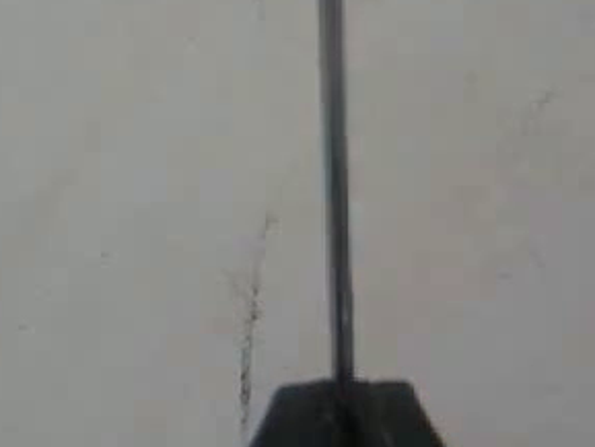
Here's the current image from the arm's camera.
Prompt: what's the real distance point [476, 89] to point [367, 19]
[cm] Roughly is fine.
Response: Just about 3cm.

Prompt: How far do you reckon point [91, 178] is from point [91, 42], in cm? Roughly is fine.
Response: The distance is about 4cm.

Prompt: Distance from point [573, 217] to point [48, 81], in cm? Roughly is fine.
Response: Around 13cm.

Prompt: Please report the distance between the lens and point [91, 42]. [cm] Roughly is fine.
Response: Roughly 25cm from the viewpoint.

Prompt: Compute the depth of point [48, 81] in camera coordinates. [cm] Roughly is fine.
Response: Roughly 25cm from the viewpoint.

